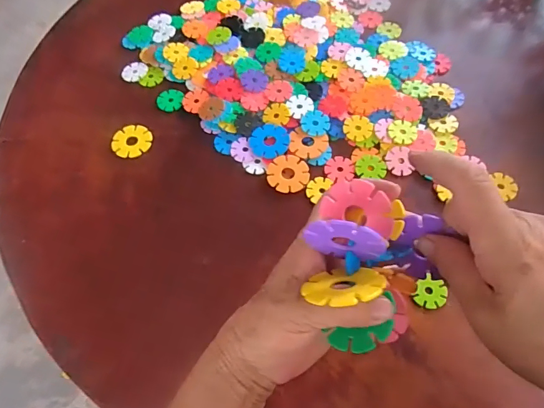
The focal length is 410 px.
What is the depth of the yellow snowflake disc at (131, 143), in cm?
45.7
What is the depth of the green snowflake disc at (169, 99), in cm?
48.3
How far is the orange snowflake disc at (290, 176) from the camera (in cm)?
42.9
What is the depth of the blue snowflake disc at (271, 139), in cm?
44.7
